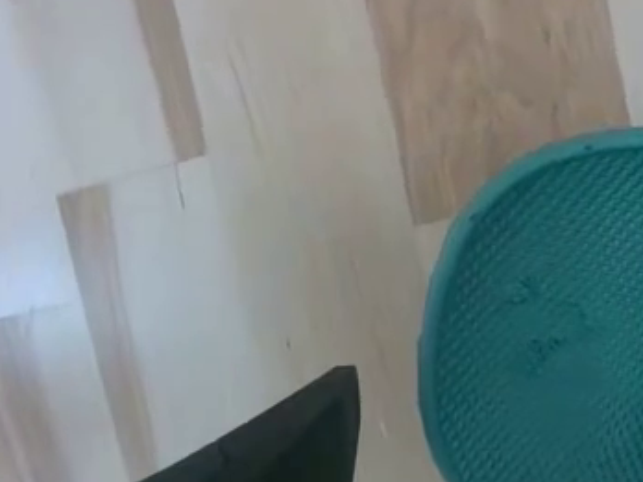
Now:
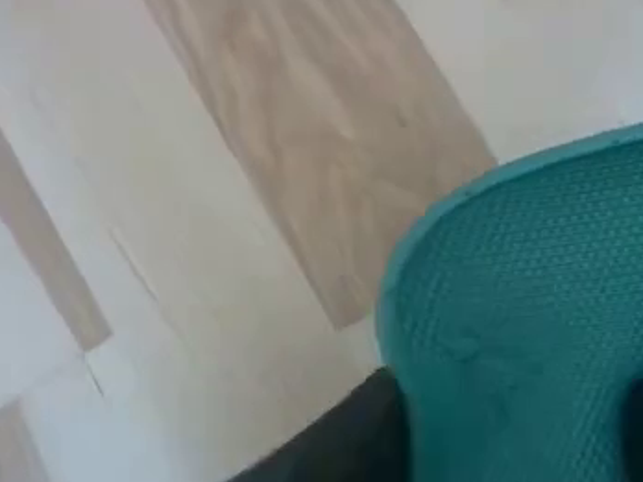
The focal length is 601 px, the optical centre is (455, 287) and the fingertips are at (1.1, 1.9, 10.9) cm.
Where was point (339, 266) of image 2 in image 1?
[435, 163]
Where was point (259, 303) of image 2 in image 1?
[347, 174]
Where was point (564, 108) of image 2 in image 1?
out of view
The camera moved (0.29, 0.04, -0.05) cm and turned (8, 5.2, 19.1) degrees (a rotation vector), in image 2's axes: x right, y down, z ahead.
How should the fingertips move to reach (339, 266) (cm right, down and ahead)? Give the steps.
Match in image 1: (435, 163)
Lens distortion: small
Corrected for the turn = (435, 163) rotated by (-8, -5.2, -19.1) degrees = (356, 269)
Disparity in x = 356 - 339 = 17 px
Pixels from centre = 356 - 455 = -99 px
Depth = (focal length · move right - pixels from centre · move ahead) / disparity = (601 · 0.29 - (-99) · (-0.05)) / 17 = (174.29 - 4.95) / 17 = 169.34 / 17 = 10.0 cm
Right of the camera = (x - centre x) · depth / focal length = (339 - 455) · 10.0 / 601 = -1.9 cm
Down from the camera = (y - centre y) · depth / focal length = (266 - 287) · 10.0 / 601 = -0.3 cm
From the fingertips = (right, down, depth) - fingertips = (-1.9, -0.3, 10.0) - (1.1, 1.9, 10.9) = (-3.0, -2.2, -0.9) cm
Between the fingers? no
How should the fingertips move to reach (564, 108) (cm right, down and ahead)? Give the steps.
Match in image 1: out of view, so can't triangulate
Estimated depth ≈ 9.1 cm
Right of the camera = (x - centre x) · depth / focal length = (564 - 455) · 9.1 / 601 = 1.7 cm
Down from the camera = (y - centre y) · depth / focal length = (108 - 287) · 9.1 / 601 = -2.7 cm
From the fingertips = (right, down, depth) - fingertips = (1.7, -2.7, 9.1) - (1.1, 1.9, 10.9) = (0.6, -4.6, -1.8) cm
Between the fingers? no
